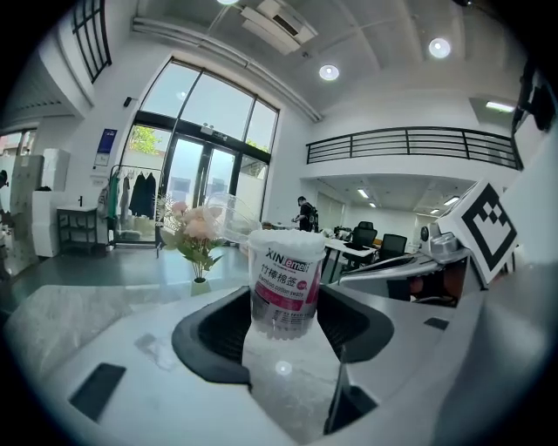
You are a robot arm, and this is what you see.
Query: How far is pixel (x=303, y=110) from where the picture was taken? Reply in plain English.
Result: Pixel (x=303, y=110) sits about 3.57 m away.
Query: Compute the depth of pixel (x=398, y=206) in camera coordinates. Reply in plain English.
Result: The camera is 5.19 m from pixel (x=398, y=206).
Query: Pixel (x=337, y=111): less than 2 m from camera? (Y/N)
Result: N
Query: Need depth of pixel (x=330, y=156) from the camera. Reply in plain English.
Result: 3.62 m from the camera.
